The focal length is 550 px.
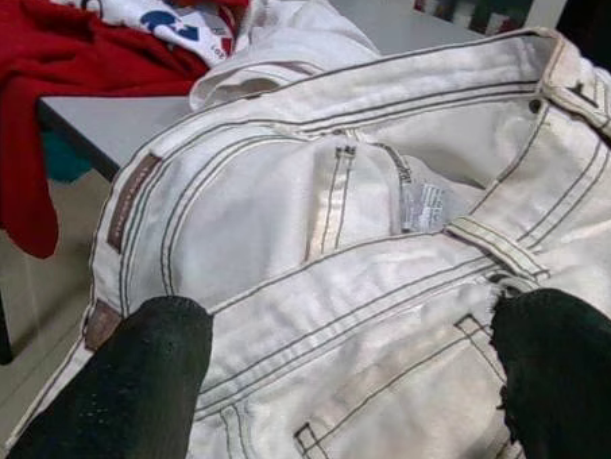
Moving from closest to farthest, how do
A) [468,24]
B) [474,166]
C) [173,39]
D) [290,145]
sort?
[290,145], [474,166], [173,39], [468,24]

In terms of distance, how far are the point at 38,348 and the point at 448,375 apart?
1169mm

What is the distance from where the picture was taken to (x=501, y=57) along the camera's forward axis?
0.34m

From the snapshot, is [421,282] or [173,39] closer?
[421,282]

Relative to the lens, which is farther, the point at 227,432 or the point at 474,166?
the point at 474,166

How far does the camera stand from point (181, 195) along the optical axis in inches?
10.75

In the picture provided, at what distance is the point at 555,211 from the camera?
24.1 centimetres

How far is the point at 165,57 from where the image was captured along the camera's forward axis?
44.1cm

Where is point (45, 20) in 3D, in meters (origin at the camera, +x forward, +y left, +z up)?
(0.460, 0.214, 0.171)

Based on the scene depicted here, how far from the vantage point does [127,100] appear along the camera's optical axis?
41.4cm

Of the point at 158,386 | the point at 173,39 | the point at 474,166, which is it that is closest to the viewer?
the point at 158,386

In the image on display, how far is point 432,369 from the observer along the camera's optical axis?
186 millimetres

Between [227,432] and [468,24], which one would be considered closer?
[227,432]

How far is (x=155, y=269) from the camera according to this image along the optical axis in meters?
0.29

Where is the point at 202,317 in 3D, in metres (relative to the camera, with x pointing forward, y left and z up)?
(0.106, 0.020, -0.017)

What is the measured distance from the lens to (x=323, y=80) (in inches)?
13.78

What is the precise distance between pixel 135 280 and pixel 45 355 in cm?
97.9

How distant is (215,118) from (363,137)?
9.3cm

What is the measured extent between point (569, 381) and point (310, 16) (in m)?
0.42

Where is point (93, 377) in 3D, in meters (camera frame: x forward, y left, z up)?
(0.071, 0.028, -0.020)

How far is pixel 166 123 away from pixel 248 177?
0.532ft

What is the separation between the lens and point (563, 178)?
0.794 ft

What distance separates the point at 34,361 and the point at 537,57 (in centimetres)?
112.8
